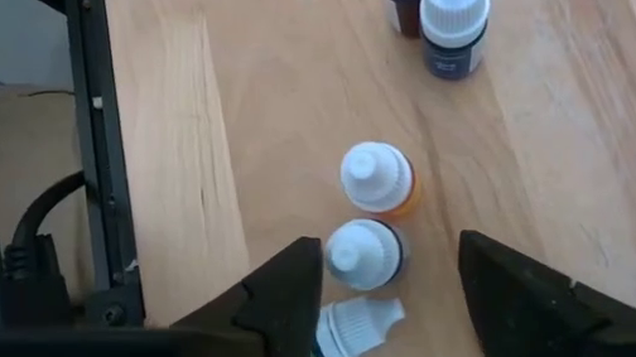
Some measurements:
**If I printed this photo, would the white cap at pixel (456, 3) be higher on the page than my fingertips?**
Yes.

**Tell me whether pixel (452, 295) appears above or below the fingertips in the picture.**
Below.

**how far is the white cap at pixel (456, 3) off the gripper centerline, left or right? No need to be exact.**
14 millimetres to the right.

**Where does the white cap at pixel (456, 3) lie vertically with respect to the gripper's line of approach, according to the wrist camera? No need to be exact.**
60 millimetres up.

